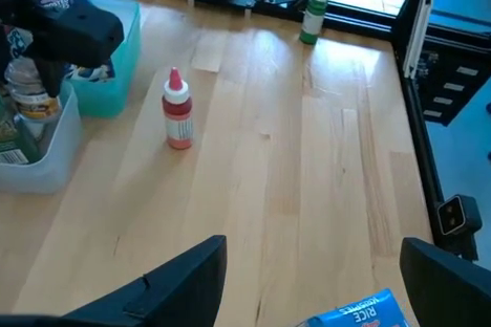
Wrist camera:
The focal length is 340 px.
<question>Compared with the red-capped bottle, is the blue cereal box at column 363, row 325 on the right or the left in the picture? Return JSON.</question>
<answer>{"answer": "right"}</answer>
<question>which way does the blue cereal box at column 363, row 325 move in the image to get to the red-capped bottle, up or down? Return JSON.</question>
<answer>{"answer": "up"}</answer>
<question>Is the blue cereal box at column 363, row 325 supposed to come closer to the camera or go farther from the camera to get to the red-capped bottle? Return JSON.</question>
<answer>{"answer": "farther"}</answer>
